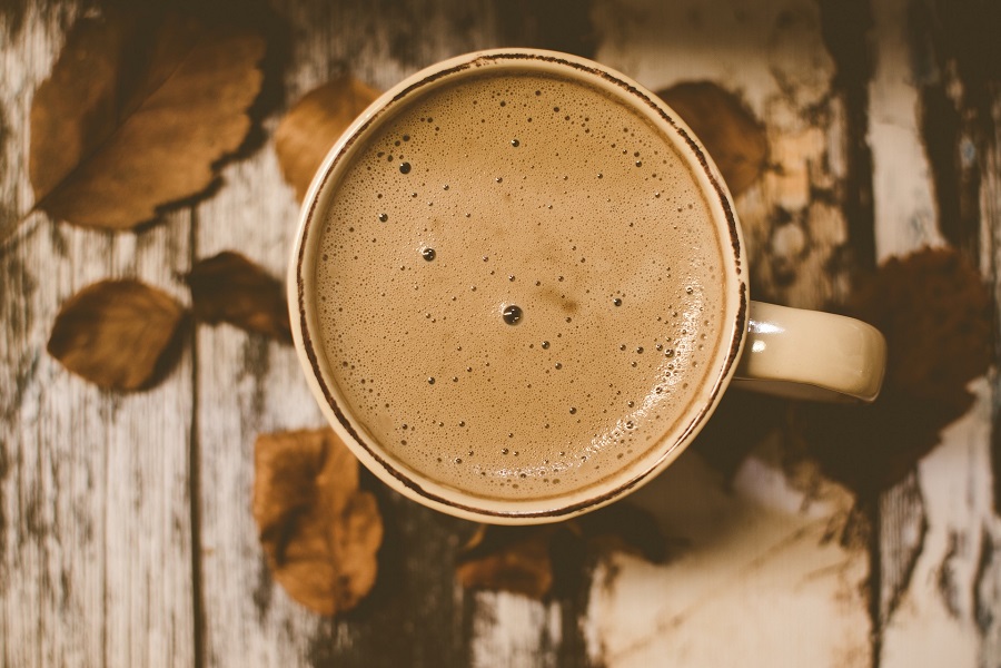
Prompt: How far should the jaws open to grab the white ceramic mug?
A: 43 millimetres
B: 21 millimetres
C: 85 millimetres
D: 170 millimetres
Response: C

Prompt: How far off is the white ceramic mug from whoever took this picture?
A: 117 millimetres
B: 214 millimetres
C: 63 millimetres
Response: B

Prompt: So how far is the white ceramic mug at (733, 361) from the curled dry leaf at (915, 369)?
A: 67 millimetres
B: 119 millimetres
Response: A

